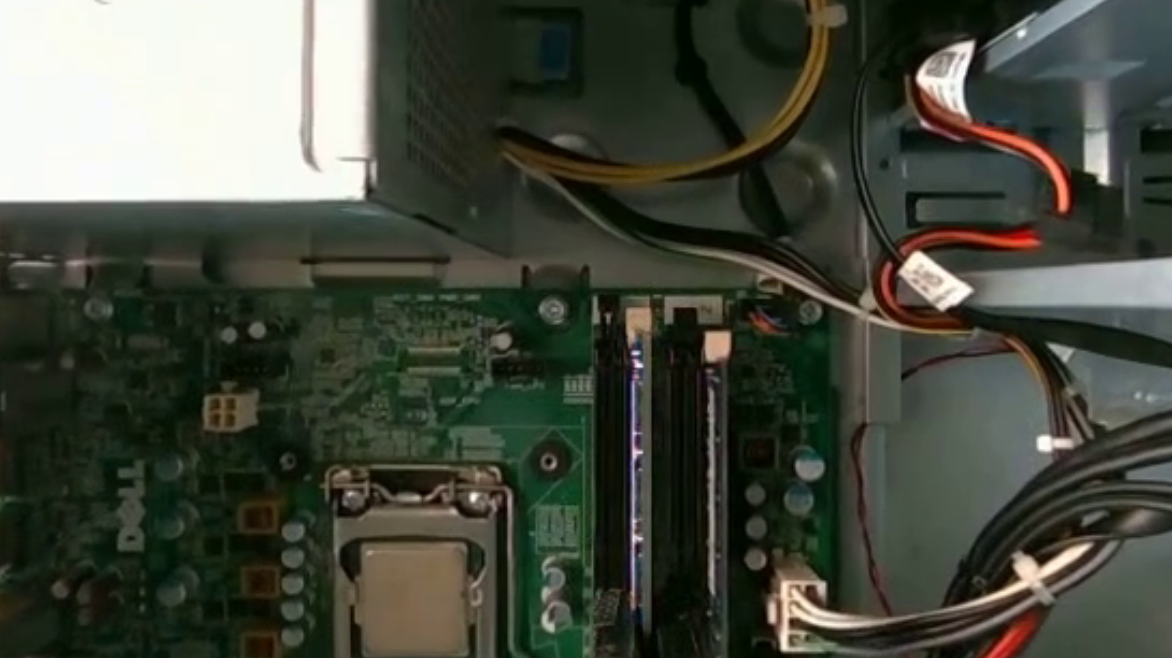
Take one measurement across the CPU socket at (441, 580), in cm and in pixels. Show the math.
Physical span ≈ 4.9 cm
Opposite edges: (336, 583), (510, 579)
Apparent span = √((510 - 336)² + (583 - 579)²) = 174 px
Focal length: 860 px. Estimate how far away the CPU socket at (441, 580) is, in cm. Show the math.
Depth = focal length × physical span / apparent span = 860 × 4.9 / 174 = 24.2 cm
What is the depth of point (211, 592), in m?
0.243
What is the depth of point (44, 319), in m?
0.243
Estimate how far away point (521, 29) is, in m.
0.255
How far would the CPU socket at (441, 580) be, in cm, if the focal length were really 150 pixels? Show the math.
Depth = focal length × physical span / apparent span = 150 × 4.9 / 174 = 4.2 cm
